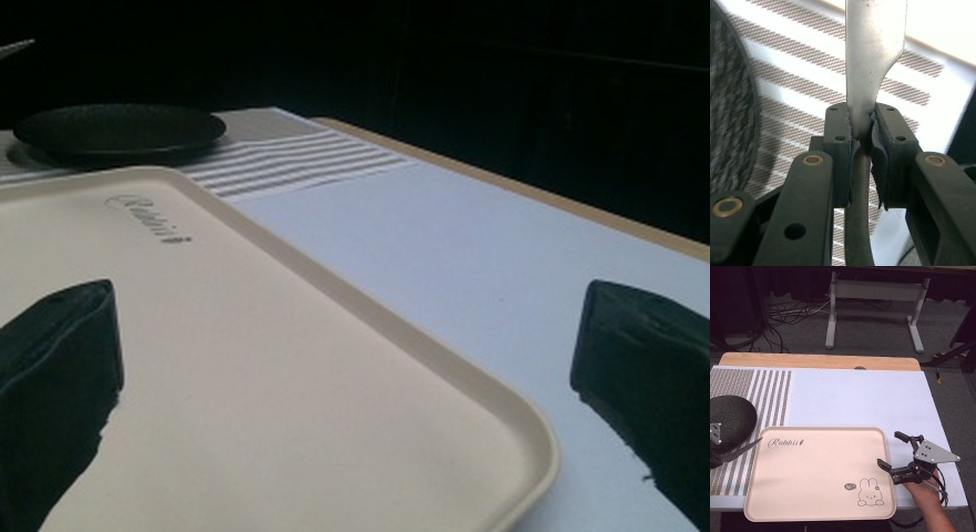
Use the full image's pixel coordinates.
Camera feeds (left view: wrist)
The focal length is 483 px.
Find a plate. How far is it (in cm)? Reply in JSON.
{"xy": [118, 131], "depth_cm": 53.0}
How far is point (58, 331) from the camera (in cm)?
6.8
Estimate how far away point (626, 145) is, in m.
1.225
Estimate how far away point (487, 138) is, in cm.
134.4
